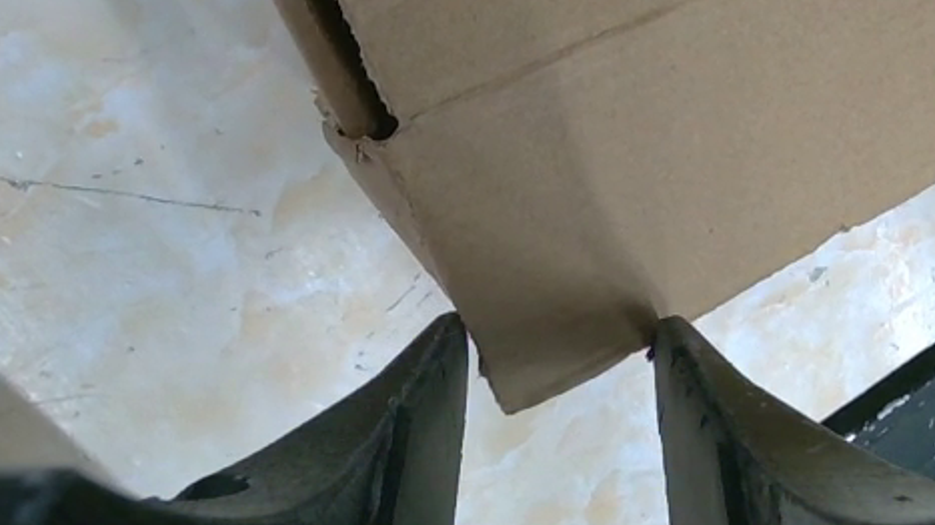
What's the straight-line gap from fingertip to the brown cardboard box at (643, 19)?
A. 34.2 cm B. 6.0 cm C. 19.1 cm D. 10.7 cm
Answer: B.
